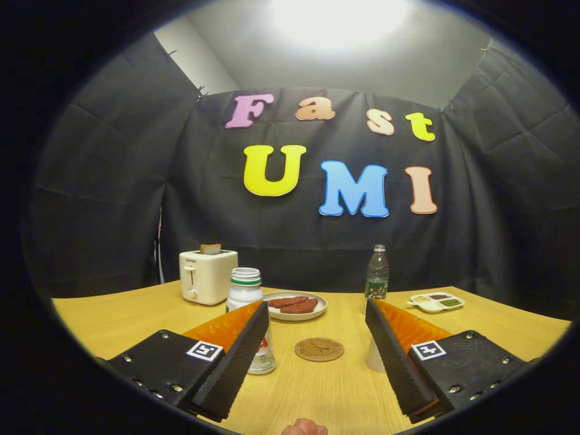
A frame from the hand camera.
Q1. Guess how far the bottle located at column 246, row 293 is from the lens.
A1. 21.9cm

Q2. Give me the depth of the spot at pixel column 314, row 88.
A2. 105.1cm

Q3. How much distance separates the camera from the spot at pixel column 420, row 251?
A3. 80.6cm

